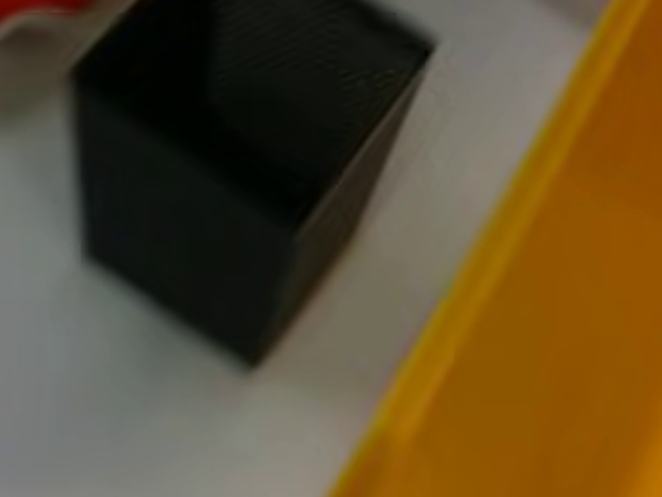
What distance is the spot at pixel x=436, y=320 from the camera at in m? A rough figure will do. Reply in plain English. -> The depth is 0.25 m.
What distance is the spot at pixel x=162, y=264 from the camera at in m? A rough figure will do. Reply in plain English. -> The depth is 0.33 m.
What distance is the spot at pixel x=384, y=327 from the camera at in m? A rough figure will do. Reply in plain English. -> The depth is 0.38 m.
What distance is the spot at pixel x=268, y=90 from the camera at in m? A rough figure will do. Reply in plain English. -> The depth is 0.35 m.
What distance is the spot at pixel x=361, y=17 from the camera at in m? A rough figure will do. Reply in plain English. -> The depth is 0.30 m.
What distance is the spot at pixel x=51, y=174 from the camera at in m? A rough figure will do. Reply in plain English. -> The depth is 0.38 m.
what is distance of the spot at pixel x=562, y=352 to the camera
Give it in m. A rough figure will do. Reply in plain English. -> Roughly 0.38 m.
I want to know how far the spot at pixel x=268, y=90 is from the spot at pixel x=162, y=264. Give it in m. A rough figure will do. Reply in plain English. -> Roughly 0.07 m in a straight line.
